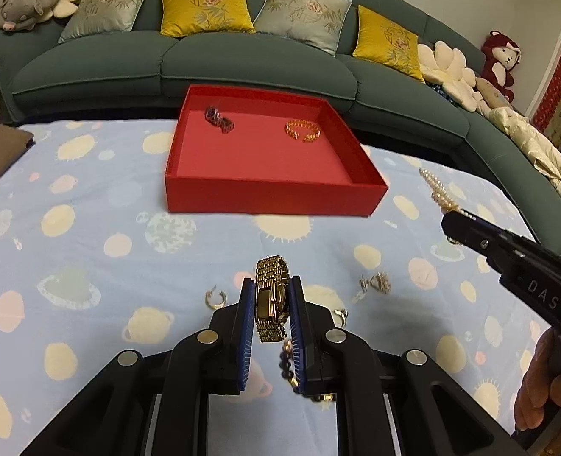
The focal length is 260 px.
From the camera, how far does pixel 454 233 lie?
0.496ft

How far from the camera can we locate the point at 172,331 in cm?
18.1

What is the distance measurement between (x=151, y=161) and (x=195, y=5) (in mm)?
1008

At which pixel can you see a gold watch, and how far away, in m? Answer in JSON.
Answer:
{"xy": [270, 297], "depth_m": 0.116}

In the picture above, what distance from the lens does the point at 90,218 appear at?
221mm

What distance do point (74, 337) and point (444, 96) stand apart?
160.3 centimetres

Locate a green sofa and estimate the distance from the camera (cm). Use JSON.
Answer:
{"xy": [187, 60], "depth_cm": 68.6}

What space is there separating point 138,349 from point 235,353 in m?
0.14

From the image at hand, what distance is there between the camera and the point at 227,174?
0.31 meters

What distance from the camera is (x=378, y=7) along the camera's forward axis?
3.400 feet

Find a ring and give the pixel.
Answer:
(340, 313)

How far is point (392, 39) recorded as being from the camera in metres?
1.00

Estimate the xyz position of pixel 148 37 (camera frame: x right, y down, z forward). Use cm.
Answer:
(-50.8, -73.6, 72.3)

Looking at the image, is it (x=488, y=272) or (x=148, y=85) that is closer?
(x=488, y=272)

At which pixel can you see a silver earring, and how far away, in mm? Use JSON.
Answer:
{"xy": [374, 282], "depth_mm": 255}

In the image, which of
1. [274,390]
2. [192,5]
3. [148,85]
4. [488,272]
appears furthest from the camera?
[192,5]

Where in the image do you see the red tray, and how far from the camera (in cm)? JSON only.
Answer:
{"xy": [272, 195], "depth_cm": 25.6}

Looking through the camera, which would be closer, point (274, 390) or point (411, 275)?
point (274, 390)

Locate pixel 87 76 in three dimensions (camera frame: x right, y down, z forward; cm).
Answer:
(-65.1, -50.8, 59.8)

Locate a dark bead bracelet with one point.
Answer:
[287,356]

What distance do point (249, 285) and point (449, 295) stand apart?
0.27 m

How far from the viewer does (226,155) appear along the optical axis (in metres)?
0.33

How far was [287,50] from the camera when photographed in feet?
2.72
